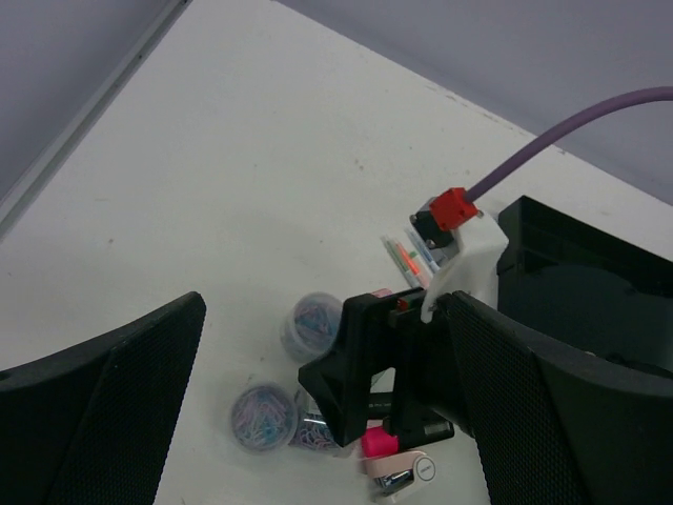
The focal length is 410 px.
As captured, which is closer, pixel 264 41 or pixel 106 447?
pixel 106 447

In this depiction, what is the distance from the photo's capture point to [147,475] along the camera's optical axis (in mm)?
110

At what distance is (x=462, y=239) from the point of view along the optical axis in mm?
227

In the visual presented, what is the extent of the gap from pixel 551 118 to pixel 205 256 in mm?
643

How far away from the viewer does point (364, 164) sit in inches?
22.06

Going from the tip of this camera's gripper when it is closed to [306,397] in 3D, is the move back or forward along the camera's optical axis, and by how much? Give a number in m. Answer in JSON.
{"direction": "forward", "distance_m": 0.208}

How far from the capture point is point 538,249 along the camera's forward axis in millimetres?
605

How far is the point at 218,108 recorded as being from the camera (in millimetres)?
515

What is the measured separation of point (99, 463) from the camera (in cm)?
8.9

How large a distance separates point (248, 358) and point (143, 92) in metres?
0.343

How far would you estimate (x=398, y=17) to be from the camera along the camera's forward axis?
640 millimetres

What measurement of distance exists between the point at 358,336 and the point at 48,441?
0.564 ft

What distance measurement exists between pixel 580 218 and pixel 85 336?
2.336ft

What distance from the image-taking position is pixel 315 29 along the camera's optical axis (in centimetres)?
64.1

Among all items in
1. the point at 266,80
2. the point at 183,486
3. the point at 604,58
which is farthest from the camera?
the point at 604,58

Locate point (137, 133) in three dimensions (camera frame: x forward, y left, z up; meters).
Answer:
(0.464, 0.235, 0.140)

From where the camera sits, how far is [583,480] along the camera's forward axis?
0.068m

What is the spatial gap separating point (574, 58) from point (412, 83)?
0.249 m

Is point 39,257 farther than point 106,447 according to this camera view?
Yes

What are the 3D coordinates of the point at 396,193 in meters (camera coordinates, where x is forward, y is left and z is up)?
(0.559, -0.073, 0.085)

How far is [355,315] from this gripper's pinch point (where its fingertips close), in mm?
86

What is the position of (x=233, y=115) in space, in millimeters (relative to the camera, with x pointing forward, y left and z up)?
(519, 139, 179)

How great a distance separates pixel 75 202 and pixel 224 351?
214 millimetres

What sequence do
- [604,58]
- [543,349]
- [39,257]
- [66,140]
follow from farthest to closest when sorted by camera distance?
1. [604,58]
2. [66,140]
3. [39,257]
4. [543,349]

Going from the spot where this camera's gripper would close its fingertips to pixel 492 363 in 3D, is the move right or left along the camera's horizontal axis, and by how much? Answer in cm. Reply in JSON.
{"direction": "right", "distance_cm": 4.7}

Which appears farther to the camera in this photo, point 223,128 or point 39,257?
point 223,128

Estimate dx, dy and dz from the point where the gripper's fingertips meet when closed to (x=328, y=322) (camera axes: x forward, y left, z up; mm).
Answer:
(244, 6, -39)
